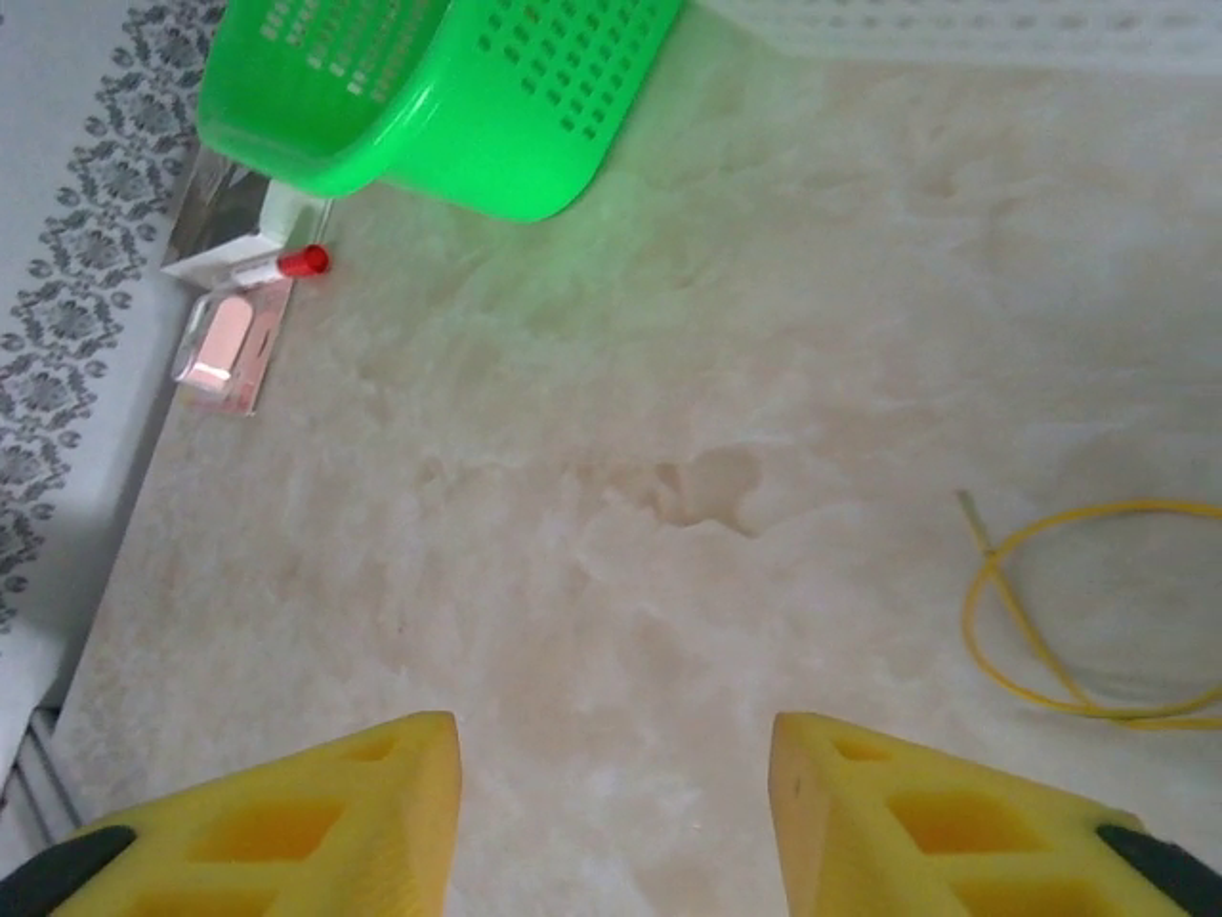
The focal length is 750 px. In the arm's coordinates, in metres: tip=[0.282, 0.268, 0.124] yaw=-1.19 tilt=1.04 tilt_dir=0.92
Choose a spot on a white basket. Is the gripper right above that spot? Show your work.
White basket: at (1173, 37)
Going straight down, the gripper lands at: (932, 756)
Error right in the image ≈ 0.082 m
Error up in the image ≈ 0.142 m
Image right, in the arm's axes = (cos(yaw), sin(yaw)) = (cos(-1.19), sin(-1.19)) = (0.372, -0.928)
Image up, in the arm's axes = (-sin(yaw), cos(yaw)) = (0.928, 0.372)
Move = error right × image right + error up × image up = 0.082 × (0.372, -0.928) + 0.142 × (0.928, 0.372) = (0.162, -0.023) m
Goal = tip + move = (0.282, 0.268) + (0.162, -0.023) = (0.444, 0.245) m
Distance to move = √(0.162² + (-0.023)²) = 0.164 m
Lined up (within 0.02 m)? 0.164 ≥ 0.02, so no
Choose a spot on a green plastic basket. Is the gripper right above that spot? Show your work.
Green plastic basket: at (489, 106)
Going straight down, the gripper lands at: (932, 756)
Error right in the image ≈ -0.089 m
Error up in the image ≈ 0.204 m
Image right, in the arm's axes = (cos(yaw), sin(yaw)) = (cos(-1.19), sin(-1.19)) = (0.372, -0.928)
Image up, in the arm's axes = (-sin(yaw), cos(yaw)) = (0.928, 0.372)
Move = error right × image right + error up × image up = -0.089 × (0.372, -0.928) + 0.204 × (0.928, 0.372) = (0.156, 0.158) m
Goal = tip + move = (0.282, 0.268) + (0.156, 0.158) = (0.438, 0.426) m
Distance to move = √(0.156² + 0.158²) = 0.222 m
Lined up (within 0.02 m)? 0.222 ≥ 0.02, so no
